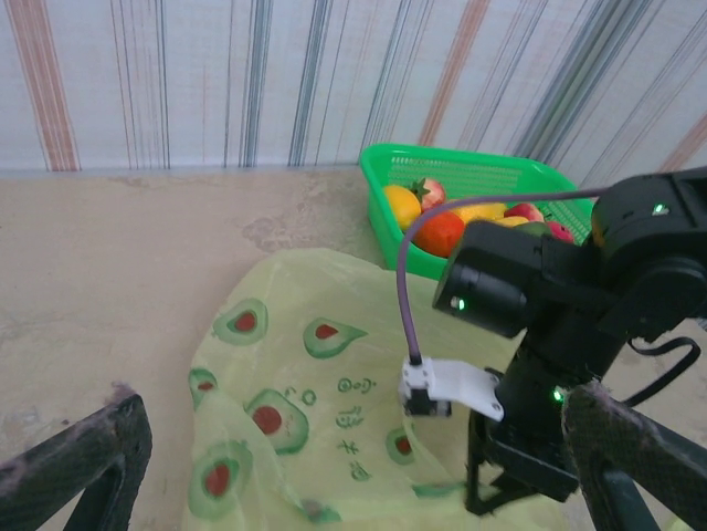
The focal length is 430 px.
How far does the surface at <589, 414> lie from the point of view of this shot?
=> 0.086 m
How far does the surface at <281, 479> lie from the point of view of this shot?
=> 0.324 m
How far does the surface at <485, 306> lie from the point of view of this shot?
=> 0.274 m
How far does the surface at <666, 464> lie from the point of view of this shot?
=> 0.066 m
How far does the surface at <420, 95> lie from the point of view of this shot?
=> 0.771 m
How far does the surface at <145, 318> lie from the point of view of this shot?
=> 0.454 m
